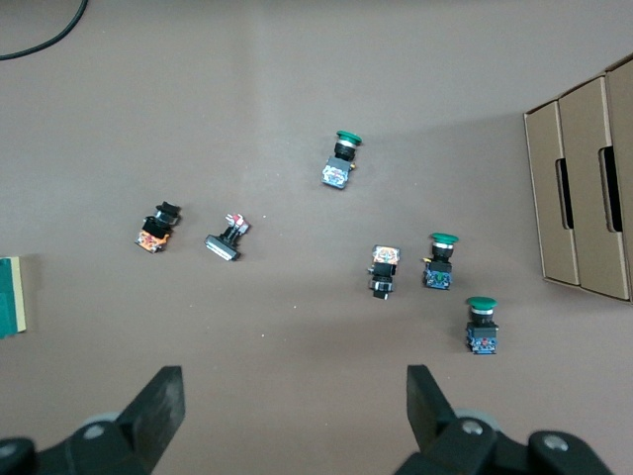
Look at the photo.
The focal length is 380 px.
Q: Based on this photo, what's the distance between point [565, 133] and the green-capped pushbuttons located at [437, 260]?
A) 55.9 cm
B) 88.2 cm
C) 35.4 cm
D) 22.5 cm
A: D
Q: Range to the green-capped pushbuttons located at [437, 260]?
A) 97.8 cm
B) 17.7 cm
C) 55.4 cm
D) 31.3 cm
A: C
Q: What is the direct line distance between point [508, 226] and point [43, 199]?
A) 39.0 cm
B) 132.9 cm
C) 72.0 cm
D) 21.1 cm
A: C
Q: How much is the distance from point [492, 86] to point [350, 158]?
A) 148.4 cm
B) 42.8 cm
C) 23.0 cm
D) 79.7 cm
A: C
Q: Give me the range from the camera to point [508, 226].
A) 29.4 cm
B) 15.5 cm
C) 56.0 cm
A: C
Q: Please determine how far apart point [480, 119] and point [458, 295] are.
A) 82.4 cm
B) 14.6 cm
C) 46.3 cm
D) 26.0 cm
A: D
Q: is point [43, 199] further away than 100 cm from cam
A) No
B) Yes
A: A
